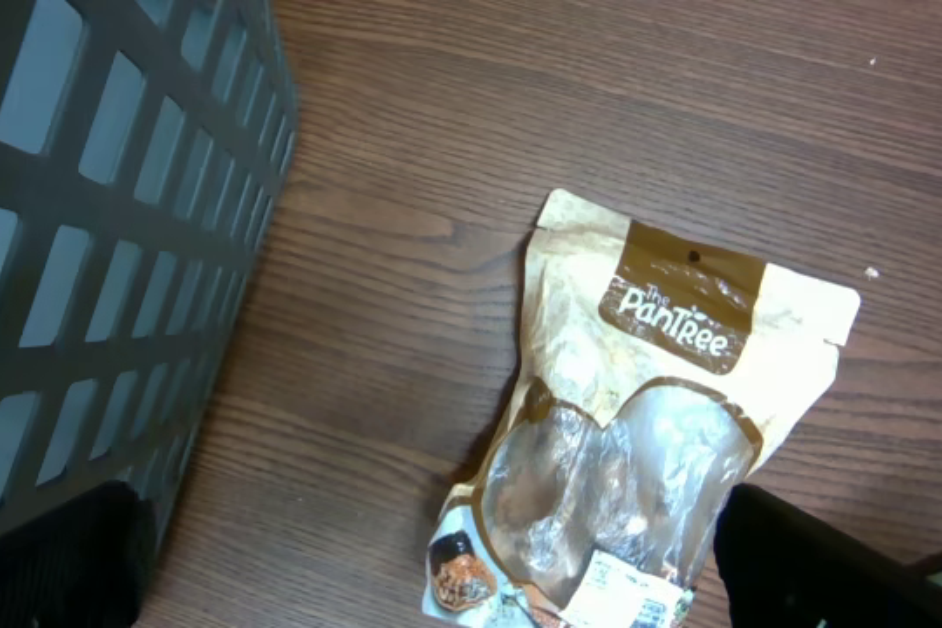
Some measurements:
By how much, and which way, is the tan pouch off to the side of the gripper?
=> 13.0 centimeters right, more or less.
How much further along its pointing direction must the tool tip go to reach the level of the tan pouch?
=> Something like 17.3 centimeters.
